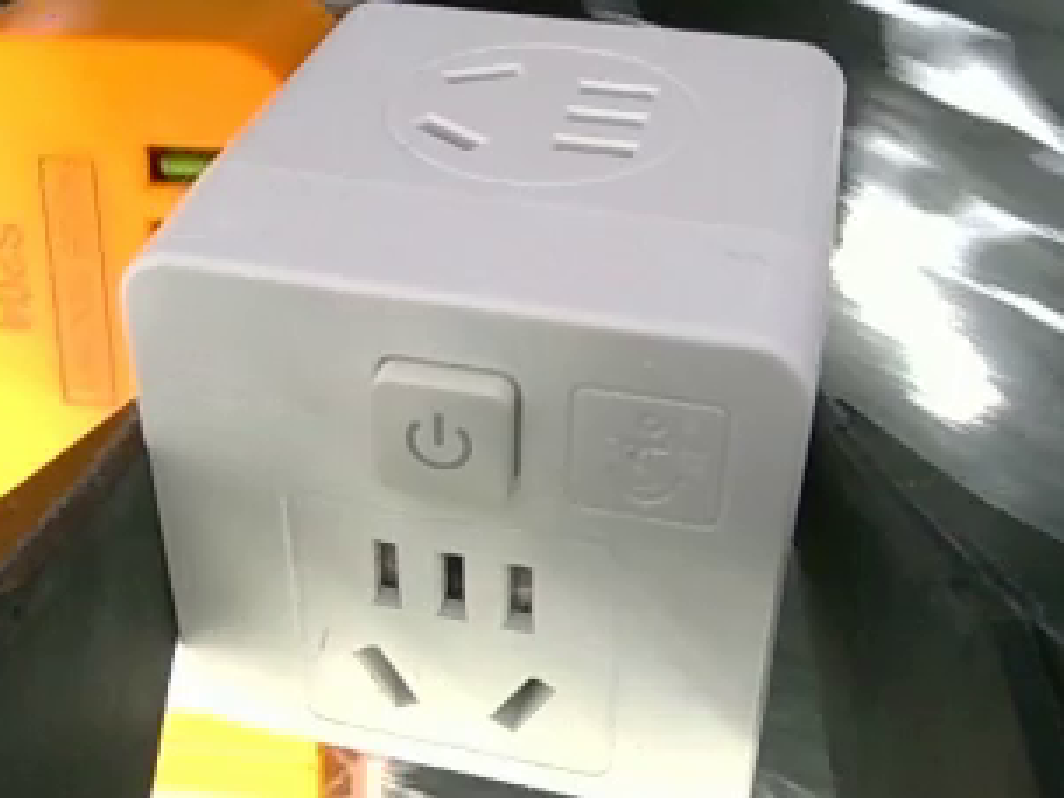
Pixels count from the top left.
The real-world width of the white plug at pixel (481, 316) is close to 5.7 cm.
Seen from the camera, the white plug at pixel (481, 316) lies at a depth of 10.6 cm.
